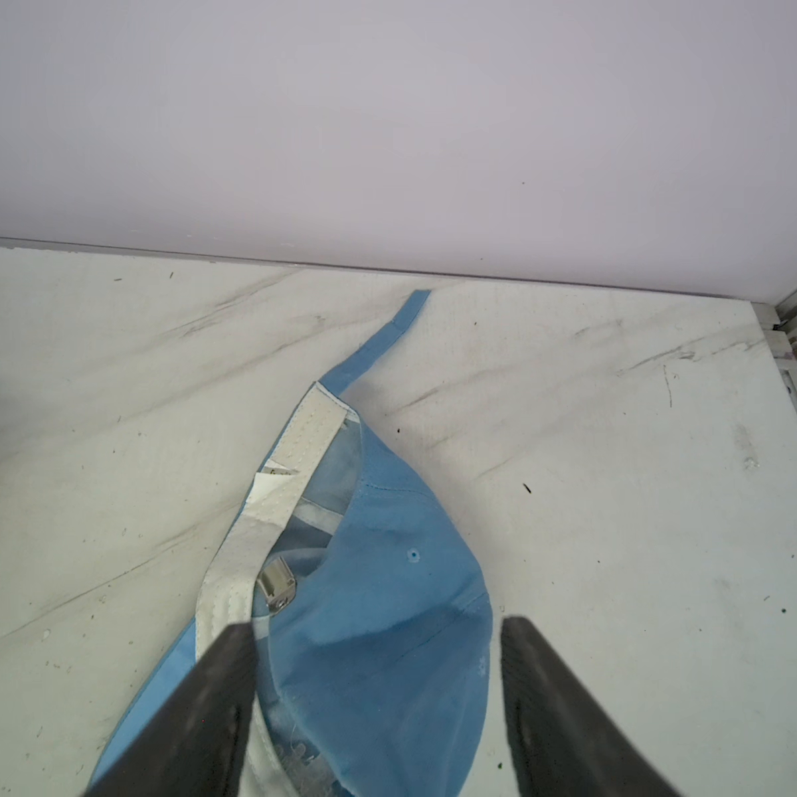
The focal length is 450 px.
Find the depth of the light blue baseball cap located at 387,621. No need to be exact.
The estimated depth of the light blue baseball cap located at 387,621 from the camera is 9 inches.

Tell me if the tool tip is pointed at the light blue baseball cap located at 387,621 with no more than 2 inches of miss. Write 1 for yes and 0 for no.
0

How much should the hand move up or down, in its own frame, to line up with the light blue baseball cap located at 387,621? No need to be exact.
In the end effector's frame, the vertical correction needed to align with the light blue baseball cap located at 387,621 is 5 inches down.

